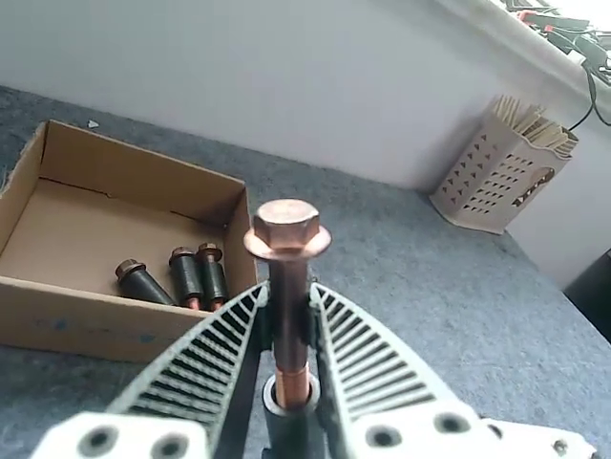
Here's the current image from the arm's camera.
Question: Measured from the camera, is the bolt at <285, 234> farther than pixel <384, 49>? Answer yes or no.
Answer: no

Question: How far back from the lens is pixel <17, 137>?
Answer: Estimated at 35.5 centimetres.

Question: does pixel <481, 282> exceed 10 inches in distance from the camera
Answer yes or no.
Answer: yes

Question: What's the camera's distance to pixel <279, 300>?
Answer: 11.1 centimetres.

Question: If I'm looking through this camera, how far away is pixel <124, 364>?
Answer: 25.4 centimetres.

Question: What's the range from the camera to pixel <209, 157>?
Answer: Approximately 47.2 centimetres.

